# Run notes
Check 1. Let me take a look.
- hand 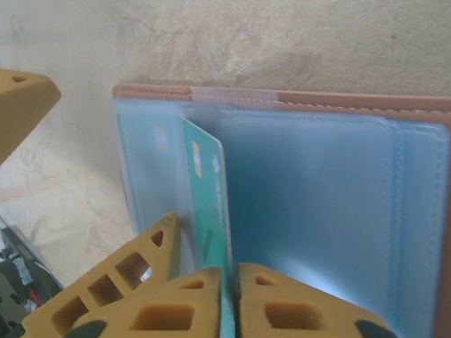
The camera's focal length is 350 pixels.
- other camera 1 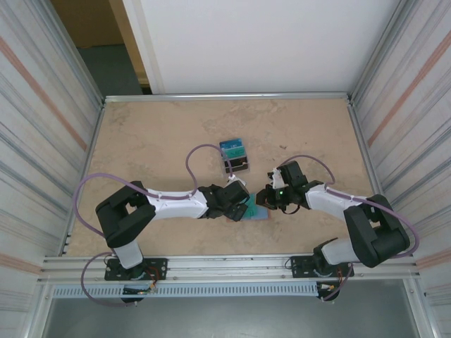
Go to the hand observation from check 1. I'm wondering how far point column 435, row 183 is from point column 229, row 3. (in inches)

3.1 in

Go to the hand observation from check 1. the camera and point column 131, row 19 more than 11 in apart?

no

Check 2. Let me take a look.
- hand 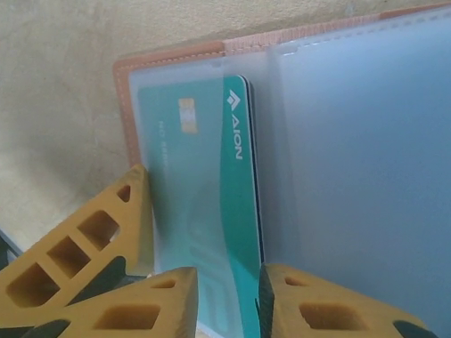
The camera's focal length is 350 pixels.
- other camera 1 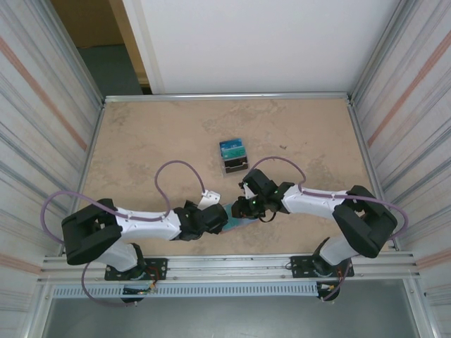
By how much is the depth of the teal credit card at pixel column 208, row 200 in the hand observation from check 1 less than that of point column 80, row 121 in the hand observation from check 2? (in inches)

2.4 in

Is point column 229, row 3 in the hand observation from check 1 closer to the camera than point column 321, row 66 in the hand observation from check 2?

no

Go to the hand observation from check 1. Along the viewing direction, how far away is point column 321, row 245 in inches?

4.1 in

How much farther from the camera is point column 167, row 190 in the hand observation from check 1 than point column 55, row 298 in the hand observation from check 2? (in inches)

2.2 in

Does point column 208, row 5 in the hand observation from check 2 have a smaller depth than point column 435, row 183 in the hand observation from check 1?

no

